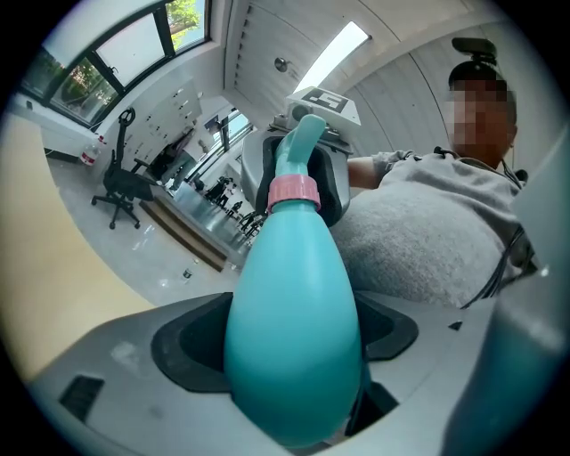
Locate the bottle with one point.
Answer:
(289,295)

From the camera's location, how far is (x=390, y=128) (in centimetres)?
118.2
